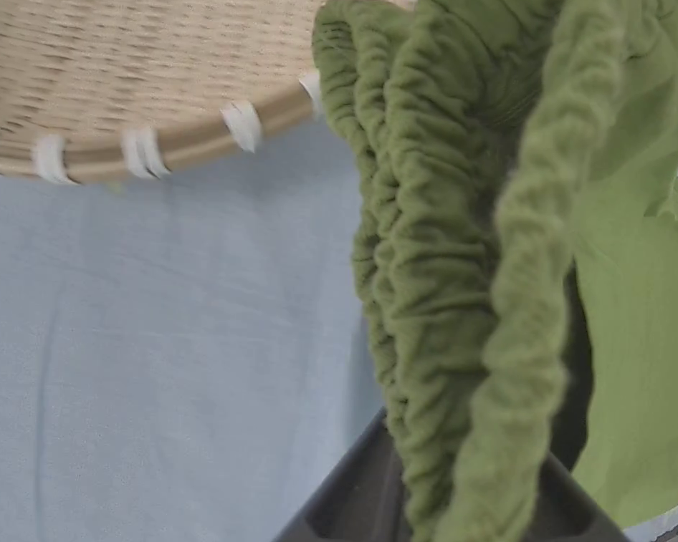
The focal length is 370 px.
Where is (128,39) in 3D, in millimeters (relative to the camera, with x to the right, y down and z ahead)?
(-113, -108, 160)

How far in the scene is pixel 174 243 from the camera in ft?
0.575

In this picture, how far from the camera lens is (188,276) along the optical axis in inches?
6.95

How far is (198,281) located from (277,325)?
0.042 metres

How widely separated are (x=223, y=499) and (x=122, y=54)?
22.0cm

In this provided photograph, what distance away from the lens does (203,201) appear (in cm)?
17.7

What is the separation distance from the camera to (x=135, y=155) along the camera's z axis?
3.89 inches

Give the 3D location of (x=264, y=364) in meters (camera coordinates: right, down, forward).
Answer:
(-0.036, 0.044, 0.183)

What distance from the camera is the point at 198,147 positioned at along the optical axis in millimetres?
101

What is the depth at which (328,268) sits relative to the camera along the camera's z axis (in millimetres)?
186

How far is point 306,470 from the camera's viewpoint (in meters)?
0.186

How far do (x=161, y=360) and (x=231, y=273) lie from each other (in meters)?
0.053

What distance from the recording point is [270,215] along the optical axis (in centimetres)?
18.2

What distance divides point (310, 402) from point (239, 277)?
0.225ft

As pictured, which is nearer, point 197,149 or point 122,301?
point 197,149

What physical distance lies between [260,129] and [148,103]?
96mm

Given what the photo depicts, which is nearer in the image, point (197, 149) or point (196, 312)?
point (197, 149)

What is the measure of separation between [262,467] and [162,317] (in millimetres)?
86

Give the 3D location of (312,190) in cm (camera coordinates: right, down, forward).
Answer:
(-1.4, -3.9, 18.5)

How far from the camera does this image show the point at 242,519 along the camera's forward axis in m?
0.182

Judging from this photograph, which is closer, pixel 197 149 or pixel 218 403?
pixel 197 149
